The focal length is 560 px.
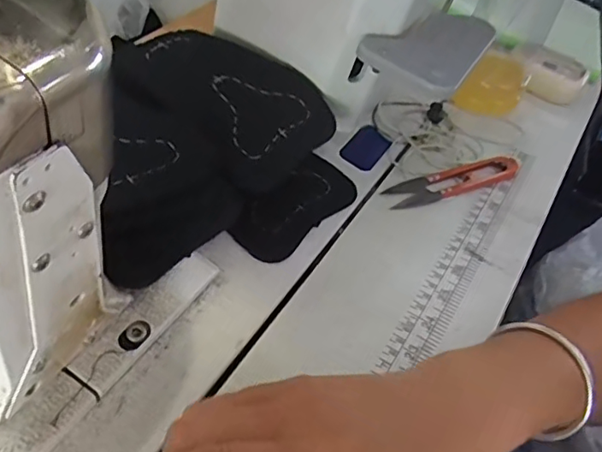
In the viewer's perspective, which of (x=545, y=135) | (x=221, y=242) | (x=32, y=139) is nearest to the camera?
(x=32, y=139)

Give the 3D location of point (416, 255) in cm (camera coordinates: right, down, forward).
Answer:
(7.9, 2.0, 38.2)

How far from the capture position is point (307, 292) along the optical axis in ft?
1.162

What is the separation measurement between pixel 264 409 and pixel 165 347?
0.119m

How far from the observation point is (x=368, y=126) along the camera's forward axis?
0.471 metres

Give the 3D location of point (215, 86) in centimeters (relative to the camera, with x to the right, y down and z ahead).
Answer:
(-5.7, -9.3, 37.3)

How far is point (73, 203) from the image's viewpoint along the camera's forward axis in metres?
0.193

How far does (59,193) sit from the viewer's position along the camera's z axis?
181 mm

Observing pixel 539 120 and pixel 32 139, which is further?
pixel 539 120

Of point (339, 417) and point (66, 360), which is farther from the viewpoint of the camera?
point (66, 360)

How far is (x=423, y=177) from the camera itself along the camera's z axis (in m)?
0.432

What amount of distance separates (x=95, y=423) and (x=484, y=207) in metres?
0.307

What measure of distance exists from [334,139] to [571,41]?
1.849ft

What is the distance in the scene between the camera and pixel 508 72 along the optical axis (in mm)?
509

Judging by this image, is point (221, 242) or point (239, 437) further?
point (221, 242)

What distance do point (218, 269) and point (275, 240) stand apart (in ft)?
0.146

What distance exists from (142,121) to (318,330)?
6.55 inches

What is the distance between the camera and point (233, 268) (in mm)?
345

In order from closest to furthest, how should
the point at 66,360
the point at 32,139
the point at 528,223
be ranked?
1. the point at 32,139
2. the point at 66,360
3. the point at 528,223

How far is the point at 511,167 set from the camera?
1.504 ft

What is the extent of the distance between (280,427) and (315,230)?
0.202 m

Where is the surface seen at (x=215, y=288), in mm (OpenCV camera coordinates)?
(-51, 37, 333)

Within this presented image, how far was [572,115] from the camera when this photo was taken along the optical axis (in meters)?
0.562
